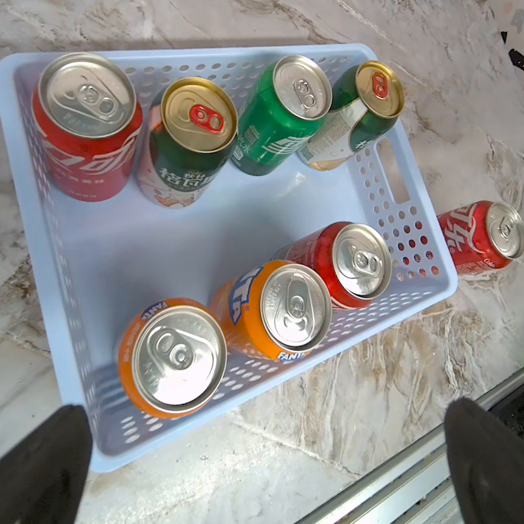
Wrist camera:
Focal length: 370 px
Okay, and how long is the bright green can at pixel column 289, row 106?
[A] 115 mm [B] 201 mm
[A] 115 mm
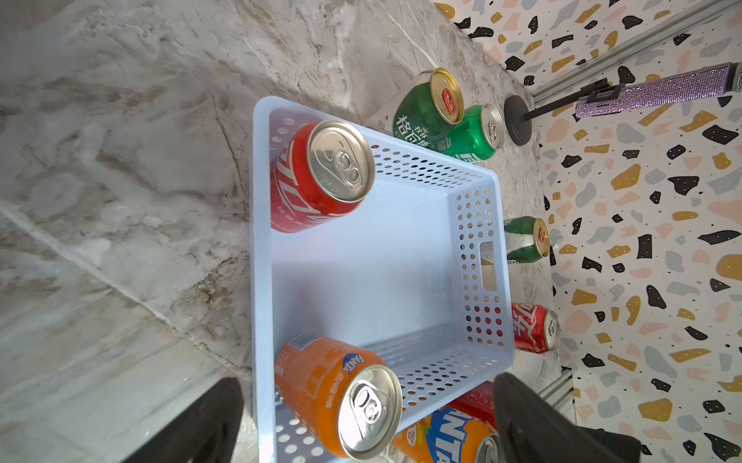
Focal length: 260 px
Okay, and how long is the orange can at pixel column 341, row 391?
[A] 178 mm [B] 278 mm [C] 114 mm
[C] 114 mm
